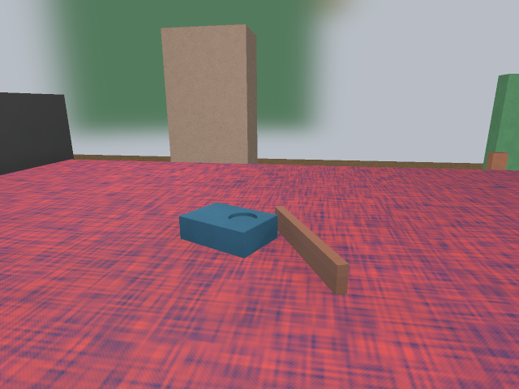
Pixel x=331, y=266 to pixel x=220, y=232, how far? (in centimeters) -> 11 cm
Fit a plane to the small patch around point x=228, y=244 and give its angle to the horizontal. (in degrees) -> 90 degrees
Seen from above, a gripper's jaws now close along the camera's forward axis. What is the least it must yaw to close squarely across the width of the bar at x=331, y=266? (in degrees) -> 75 degrees
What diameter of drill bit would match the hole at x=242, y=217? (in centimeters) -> 3 cm
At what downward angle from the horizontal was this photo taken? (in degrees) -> 15 degrees
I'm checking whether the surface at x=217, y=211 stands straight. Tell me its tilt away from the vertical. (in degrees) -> 90 degrees
